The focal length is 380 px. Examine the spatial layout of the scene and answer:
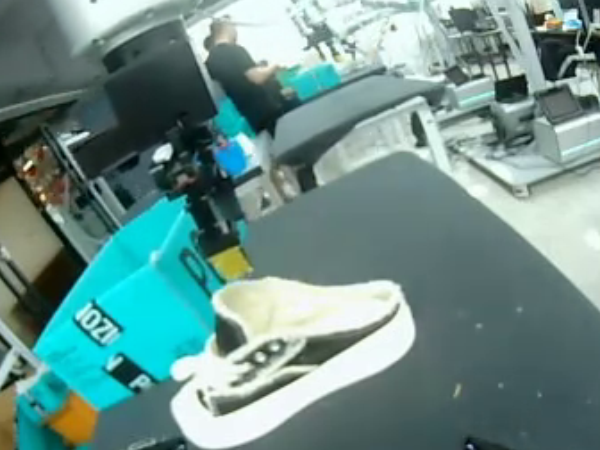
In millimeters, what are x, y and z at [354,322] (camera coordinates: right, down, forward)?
(48, 85, 322)

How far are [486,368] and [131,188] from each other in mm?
1882

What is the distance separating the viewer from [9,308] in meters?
2.075

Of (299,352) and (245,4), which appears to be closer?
(299,352)

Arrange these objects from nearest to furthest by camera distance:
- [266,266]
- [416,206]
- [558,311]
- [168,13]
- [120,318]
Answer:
1. [168,13]
2. [558,311]
3. [120,318]
4. [416,206]
5. [266,266]

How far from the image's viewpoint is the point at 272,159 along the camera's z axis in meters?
1.407

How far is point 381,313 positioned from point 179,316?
0.861 feet

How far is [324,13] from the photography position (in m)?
1.413

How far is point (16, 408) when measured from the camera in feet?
3.794

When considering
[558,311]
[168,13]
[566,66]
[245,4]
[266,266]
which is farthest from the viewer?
[245,4]

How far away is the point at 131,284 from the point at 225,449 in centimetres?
22.6

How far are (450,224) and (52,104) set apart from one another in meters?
5.105

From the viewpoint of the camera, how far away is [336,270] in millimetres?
511

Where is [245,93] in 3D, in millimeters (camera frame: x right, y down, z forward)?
(-350, -859, 2322)

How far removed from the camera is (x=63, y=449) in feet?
4.328

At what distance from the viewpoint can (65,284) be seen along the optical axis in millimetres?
3081

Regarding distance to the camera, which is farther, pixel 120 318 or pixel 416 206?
pixel 416 206

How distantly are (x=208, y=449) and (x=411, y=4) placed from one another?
7.789ft

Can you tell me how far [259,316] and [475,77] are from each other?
339.2cm

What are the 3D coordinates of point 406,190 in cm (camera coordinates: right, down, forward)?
(17.7, -6.3, 62.4)

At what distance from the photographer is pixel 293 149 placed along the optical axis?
1376mm

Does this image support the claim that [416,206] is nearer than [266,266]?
Yes

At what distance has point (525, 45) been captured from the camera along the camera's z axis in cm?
170.3
